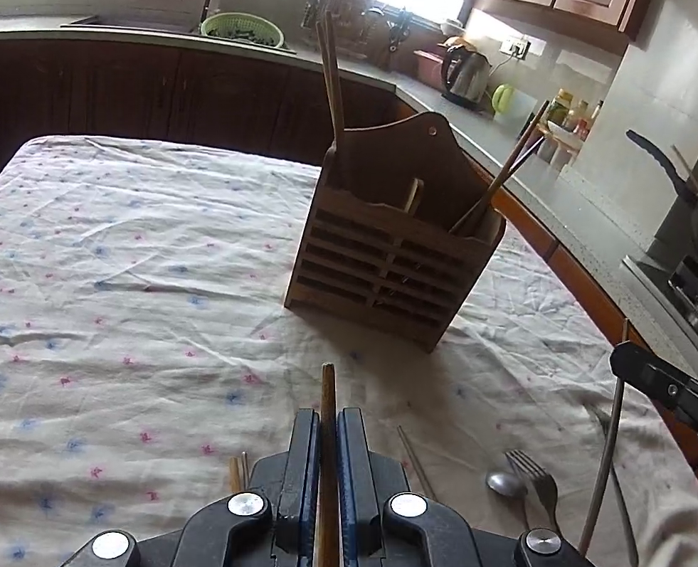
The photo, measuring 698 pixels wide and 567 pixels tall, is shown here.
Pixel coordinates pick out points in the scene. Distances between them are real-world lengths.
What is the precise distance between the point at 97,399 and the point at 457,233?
30.4 cm

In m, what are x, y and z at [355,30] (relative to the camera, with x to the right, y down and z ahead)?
(0.040, -1.043, 1.602)

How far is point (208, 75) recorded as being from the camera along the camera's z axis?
1.24m

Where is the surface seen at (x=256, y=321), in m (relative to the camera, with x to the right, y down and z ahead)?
(-0.075, 0.030, 0.352)

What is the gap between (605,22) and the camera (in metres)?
0.88

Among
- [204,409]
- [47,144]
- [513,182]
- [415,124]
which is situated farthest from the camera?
[513,182]

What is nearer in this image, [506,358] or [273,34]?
[506,358]

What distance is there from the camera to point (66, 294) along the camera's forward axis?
0.30 meters

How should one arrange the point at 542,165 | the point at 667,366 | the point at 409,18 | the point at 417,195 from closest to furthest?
the point at 667,366 → the point at 417,195 → the point at 542,165 → the point at 409,18

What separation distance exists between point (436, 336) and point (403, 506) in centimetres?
31.6

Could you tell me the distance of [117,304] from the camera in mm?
311

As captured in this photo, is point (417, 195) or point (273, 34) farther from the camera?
point (273, 34)

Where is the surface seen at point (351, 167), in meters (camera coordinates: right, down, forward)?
(0.003, -0.098, 0.364)

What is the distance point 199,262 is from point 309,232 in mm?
116

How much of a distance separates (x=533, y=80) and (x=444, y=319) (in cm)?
158.4

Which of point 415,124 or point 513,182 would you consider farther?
point 513,182

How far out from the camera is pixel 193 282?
0.36 meters

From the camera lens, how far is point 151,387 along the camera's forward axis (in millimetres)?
265

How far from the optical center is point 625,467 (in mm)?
349

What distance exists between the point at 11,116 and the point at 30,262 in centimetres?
128.5

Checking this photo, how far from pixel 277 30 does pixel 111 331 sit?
1.53 m

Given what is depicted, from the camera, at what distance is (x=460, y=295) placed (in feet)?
1.18

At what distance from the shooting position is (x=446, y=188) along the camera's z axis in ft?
1.22
